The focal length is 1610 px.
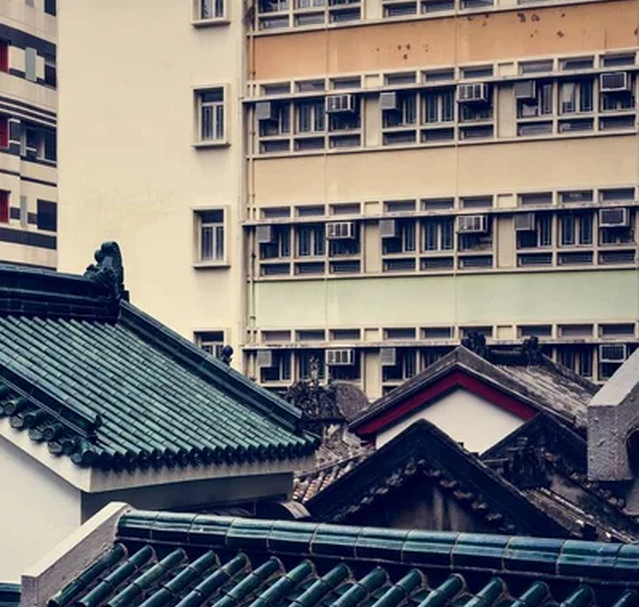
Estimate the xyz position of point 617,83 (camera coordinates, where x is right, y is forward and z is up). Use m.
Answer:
(7.78, 42.59, 5.73)

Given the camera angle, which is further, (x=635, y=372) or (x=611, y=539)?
(x=611, y=539)

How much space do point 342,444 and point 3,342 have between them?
16.0 m

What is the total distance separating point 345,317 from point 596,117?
8967mm

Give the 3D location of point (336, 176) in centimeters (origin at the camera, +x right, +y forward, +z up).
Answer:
(48, 4628, 363)

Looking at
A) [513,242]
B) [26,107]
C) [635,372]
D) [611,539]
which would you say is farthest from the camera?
[26,107]

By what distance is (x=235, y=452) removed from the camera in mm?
16299

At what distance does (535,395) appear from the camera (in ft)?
91.7

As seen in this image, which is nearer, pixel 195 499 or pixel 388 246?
pixel 195 499

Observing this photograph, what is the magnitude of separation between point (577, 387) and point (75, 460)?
62.9 feet

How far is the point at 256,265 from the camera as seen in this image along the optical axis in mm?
47534

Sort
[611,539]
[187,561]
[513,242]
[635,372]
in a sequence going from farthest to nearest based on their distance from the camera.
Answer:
[513,242] > [611,539] > [187,561] > [635,372]

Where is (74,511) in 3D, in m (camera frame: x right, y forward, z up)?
(-2.15, 14.05, -1.83)

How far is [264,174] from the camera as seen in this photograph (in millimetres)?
47448

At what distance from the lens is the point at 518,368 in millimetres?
31506

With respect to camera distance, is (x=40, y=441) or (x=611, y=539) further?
(x=611, y=539)

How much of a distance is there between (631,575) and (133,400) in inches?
338

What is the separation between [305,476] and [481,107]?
21.6 m

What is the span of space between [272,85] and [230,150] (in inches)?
89.7

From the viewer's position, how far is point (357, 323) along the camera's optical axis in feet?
151

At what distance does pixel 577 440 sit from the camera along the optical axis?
78.9ft

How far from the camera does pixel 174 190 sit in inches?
1914

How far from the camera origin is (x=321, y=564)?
31.5 ft
